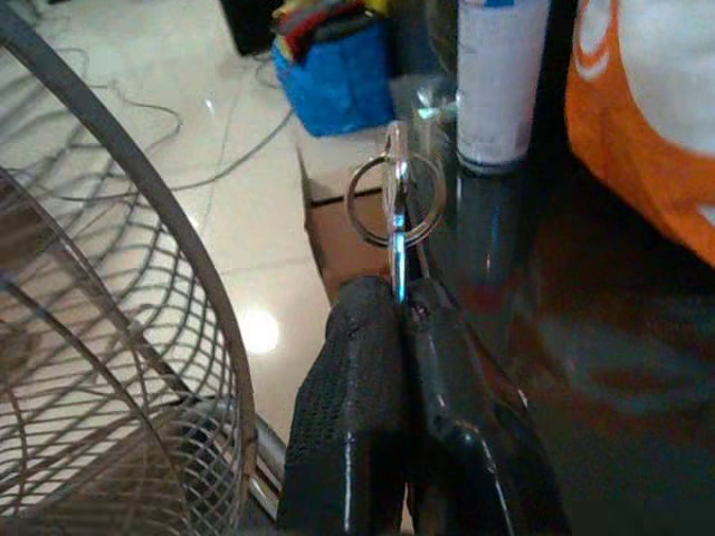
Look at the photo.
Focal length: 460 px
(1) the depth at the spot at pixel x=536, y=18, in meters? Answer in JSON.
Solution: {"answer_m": 0.303}
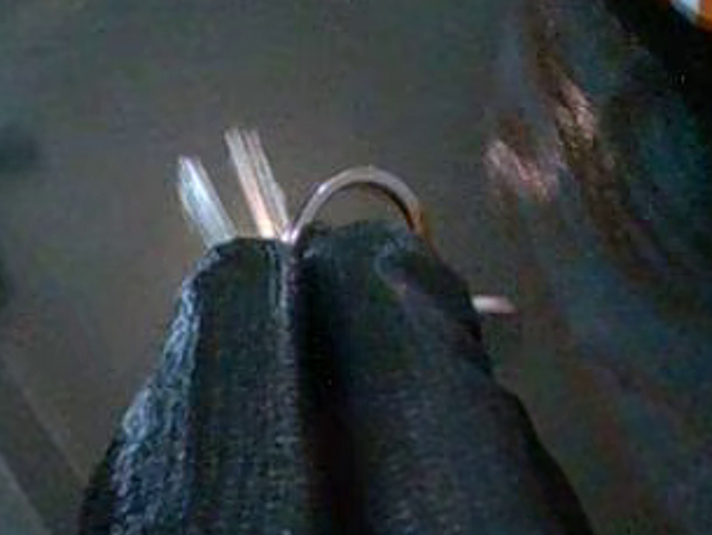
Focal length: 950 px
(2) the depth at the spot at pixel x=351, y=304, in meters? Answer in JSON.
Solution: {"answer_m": 0.078}
